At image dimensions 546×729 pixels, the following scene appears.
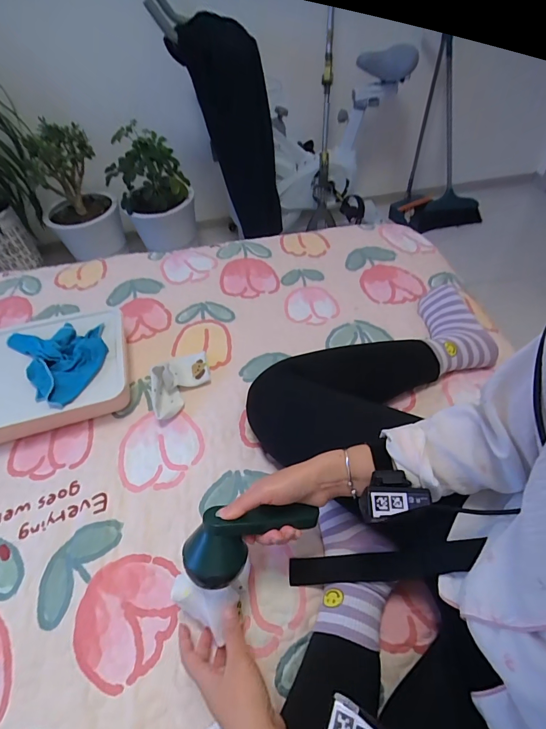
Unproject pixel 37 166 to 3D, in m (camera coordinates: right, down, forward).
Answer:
(-0.847, -0.714, 1.299)

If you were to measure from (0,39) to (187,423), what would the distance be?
139.2 centimetres

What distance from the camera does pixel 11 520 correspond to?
556 mm

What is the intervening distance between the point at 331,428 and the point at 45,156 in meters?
1.471

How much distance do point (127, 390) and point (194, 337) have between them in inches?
6.83

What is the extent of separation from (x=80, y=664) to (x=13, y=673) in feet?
0.272

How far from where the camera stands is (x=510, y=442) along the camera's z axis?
1.160 ft

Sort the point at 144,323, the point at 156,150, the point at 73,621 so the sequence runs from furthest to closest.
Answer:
the point at 156,150
the point at 144,323
the point at 73,621

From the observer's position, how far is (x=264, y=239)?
97.4cm

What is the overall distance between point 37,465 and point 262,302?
52.8cm

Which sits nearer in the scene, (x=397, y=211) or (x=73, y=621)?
(x=73, y=621)

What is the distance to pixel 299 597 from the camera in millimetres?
476

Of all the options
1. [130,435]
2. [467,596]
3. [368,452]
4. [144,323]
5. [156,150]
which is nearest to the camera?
[467,596]

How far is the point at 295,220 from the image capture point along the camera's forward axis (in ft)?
6.619

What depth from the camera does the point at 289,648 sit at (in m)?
0.445

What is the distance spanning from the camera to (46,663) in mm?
442

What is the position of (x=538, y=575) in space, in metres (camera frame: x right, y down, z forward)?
(0.185, 0.147, 0.252)

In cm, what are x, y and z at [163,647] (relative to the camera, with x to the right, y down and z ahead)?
(-13.6, 35.1, 44.8)

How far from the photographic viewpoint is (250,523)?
40.0cm

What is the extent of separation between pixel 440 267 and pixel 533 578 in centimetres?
77.0

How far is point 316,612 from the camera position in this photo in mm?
469

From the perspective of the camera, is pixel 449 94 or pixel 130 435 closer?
pixel 130 435

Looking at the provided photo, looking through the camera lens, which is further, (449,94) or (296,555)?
(449,94)
